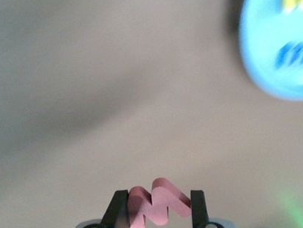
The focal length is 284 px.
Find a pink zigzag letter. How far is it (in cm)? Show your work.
Position in the image: (157, 205)
Endpoints: (128, 213), (184, 193)
Apparent size = sqrt((184 - 128)**2 + (213 - 193)**2) = 59 px
Physical size ~ 3.1 cm
Depth = focal length * physical size / apparent size = 284 * 3.1 / 59 = 14.9 cm
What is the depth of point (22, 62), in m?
0.224
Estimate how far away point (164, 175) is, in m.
0.353
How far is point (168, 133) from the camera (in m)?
0.311
